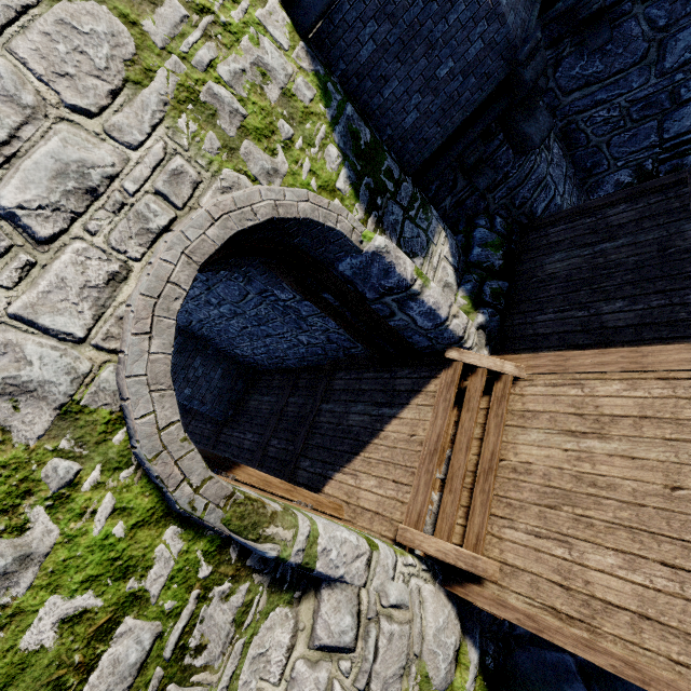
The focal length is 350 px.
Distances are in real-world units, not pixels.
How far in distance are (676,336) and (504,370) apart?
5.99 feet

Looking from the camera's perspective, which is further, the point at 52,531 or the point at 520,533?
the point at 520,533

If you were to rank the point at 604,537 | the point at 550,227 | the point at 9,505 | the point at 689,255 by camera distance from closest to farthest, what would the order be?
the point at 9,505, the point at 604,537, the point at 689,255, the point at 550,227

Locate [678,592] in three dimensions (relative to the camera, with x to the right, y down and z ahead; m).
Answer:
(2.78, 2.06, 2.89)

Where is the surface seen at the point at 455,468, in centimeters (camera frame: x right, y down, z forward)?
(141, 157, 443)

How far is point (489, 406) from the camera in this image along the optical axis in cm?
495

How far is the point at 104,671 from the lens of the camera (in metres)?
2.23

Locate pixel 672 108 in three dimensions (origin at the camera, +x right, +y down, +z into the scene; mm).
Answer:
(5949, -4317, 6293)

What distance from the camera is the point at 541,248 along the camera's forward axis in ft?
19.1

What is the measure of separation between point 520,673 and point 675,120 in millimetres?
9288

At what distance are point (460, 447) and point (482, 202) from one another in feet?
14.3

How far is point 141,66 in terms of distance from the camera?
2.70 m

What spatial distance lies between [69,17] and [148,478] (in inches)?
129

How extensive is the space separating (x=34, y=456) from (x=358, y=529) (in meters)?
3.59

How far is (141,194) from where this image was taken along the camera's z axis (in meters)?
2.62

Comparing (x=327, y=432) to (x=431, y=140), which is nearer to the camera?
(x=431, y=140)

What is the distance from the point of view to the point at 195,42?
3000 millimetres

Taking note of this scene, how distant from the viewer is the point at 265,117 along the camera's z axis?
340 centimetres

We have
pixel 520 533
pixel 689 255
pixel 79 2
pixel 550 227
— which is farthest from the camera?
pixel 550 227

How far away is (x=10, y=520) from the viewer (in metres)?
2.01

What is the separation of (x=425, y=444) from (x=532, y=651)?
108 inches

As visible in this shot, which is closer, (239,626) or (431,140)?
(239,626)

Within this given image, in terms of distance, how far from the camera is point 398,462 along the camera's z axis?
4.85 m
